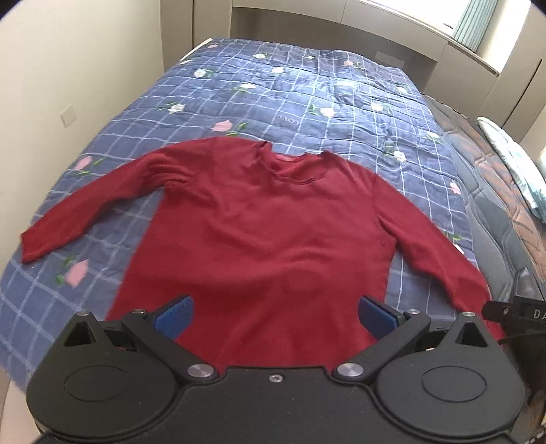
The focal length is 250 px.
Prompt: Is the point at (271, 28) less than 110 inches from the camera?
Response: yes

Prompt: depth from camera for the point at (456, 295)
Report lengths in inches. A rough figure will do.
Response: 15

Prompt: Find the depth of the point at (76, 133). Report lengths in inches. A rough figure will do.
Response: 39

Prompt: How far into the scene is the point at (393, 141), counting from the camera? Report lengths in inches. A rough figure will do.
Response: 24

